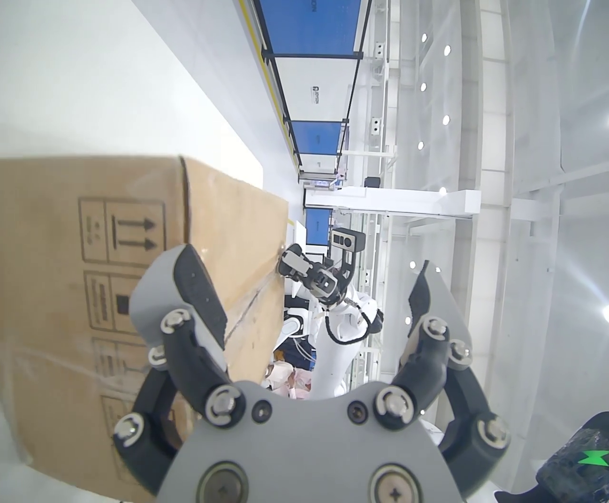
The camera is separated from the surface at (368, 102) by 19 ft.
The range from the camera to the surface at (268, 27) is 7 ft.
From the camera's viewpoint, the farther of the surface at (459, 142) and the surface at (111, 33) is the surface at (459, 142).
The camera's distance to the surface at (393, 84) comes out to 19 ft.
The 3D distance between the surface at (393, 84) and the surface at (520, 221) comes to 15 ft.
Of the surface at (174, 136) and the surface at (520, 221), the lower depth value goes to the surface at (174, 136).
The distance from the surface at (174, 136) to the surface at (459, 142) is 20 ft.
